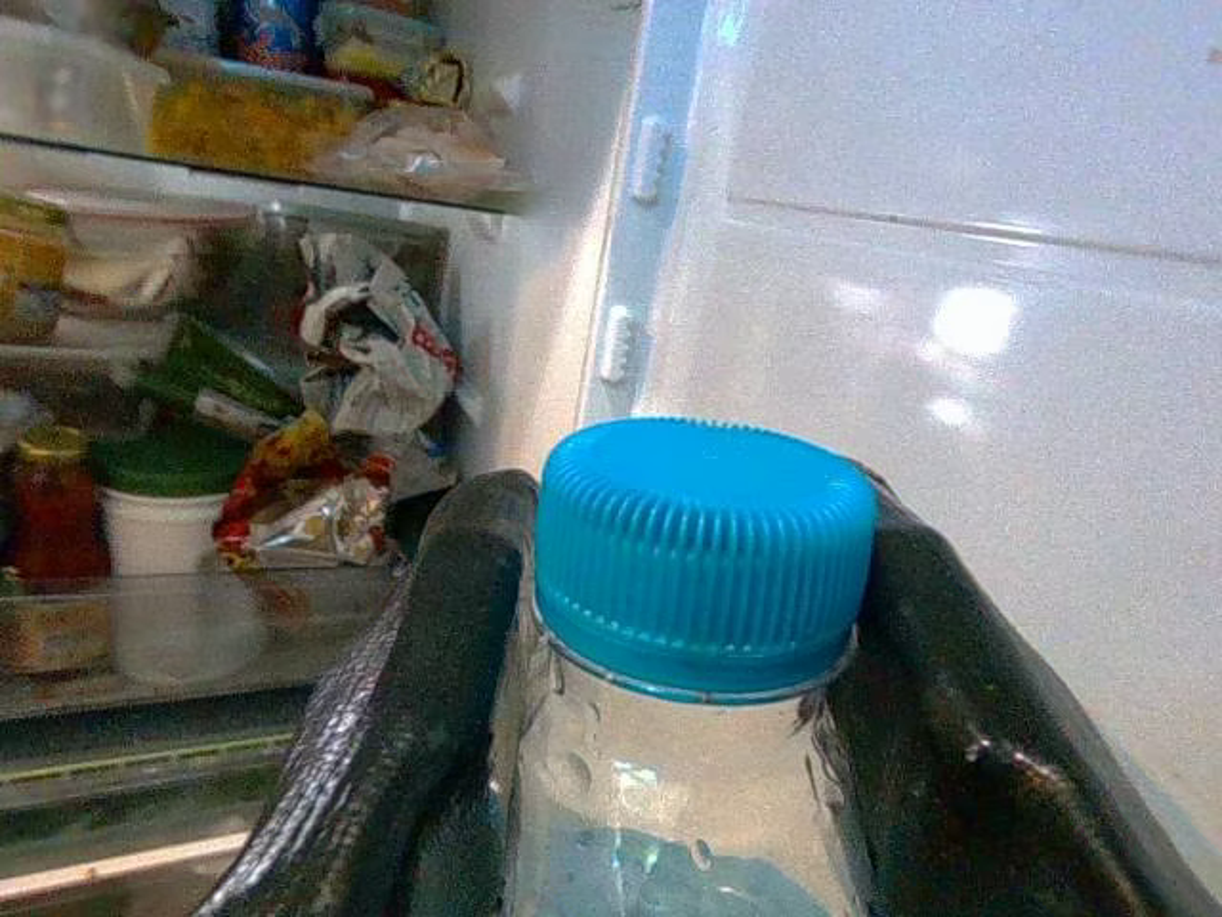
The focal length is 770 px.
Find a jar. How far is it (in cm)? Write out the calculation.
Location: (31, 228)
Opposite edges: (33, 203), (33, 341)
Apparent size = 341 - 203 = 138 px
True size: about 8.9 cm
Distance from the camera = focal length * true size / apparent size = 770 * 8.9 / 138 = 49.7 cm
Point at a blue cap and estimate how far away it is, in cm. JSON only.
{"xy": [701, 562], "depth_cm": 6.1}
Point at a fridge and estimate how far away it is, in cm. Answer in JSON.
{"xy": [909, 237], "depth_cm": 21.0}
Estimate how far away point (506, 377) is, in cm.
51.1
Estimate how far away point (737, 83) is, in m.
0.29
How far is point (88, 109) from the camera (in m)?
0.40
